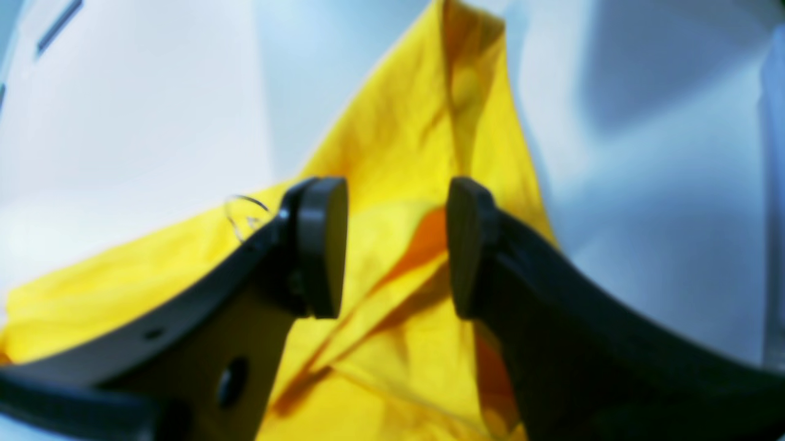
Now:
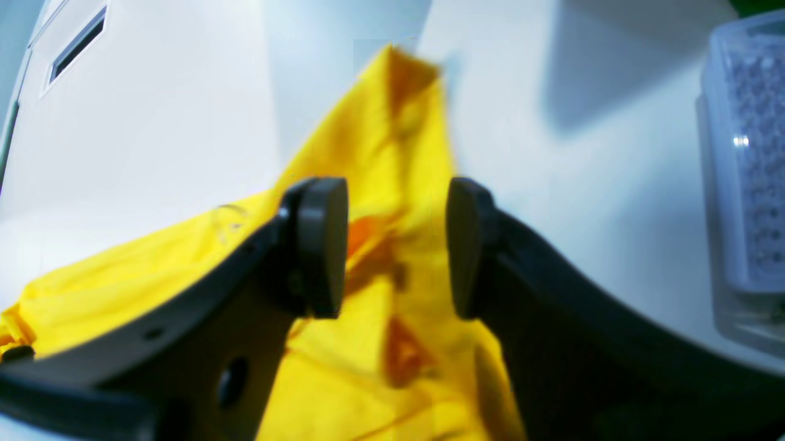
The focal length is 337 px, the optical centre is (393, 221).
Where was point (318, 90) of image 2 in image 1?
[317, 79]
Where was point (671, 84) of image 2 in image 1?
[726, 83]
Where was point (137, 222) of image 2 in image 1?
[122, 219]
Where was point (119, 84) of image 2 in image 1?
[104, 68]
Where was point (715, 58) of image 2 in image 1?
[783, 55]
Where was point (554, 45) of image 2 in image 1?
[588, 34]
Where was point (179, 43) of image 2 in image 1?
[167, 23]
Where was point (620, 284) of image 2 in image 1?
[657, 315]
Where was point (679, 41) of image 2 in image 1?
[736, 33]
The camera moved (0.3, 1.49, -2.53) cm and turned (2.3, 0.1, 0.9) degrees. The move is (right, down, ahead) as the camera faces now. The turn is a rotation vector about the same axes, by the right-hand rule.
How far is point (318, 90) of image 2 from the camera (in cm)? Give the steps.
Match in image 1: (317, 79)
Lens distortion: small
With the camera's turn undone = (317, 79) rotated by (-2.3, -0.1, -0.9) degrees = (316, 96)
Disparity in y = 96 - 90 = 6 px, too small to triangulate
Depth by eye ≈ 29.3 cm
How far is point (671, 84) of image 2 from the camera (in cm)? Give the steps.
Match in image 1: (726, 83)
Lens distortion: small
With the camera's turn undone = (726, 83) rotated by (-2.3, -0.1, -0.9) degrees = (718, 94)
Disparity in x = 718 - 671 = 47 px
Pixels from centre = 718 - 393 = 325 px
Depth = (focal length * move right - pixels from centre * move ahead) / disparity = (337 * 0.3 - 325 * (-2.53)) / 47 = (101.1 - (-822.25)) / 47 = 923.35 / 47 = 19.6 cm
